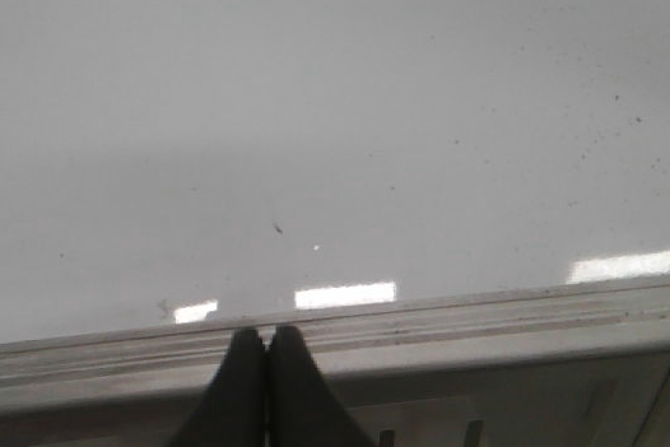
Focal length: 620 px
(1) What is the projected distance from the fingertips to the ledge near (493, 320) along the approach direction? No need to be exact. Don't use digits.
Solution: five centimetres
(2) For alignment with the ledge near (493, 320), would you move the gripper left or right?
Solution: right
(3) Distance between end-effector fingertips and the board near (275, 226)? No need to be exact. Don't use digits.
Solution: eight centimetres
